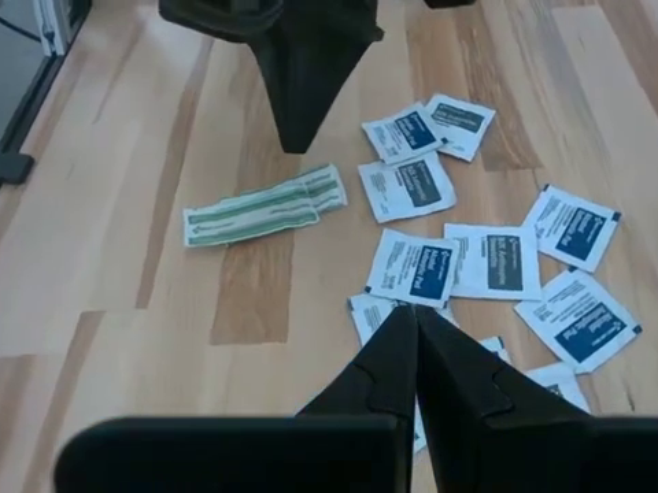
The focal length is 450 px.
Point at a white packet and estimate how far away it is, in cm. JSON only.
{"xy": [498, 259], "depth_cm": 27.2}
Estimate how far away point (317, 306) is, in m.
0.266
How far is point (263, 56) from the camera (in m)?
0.233
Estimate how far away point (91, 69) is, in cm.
40.3
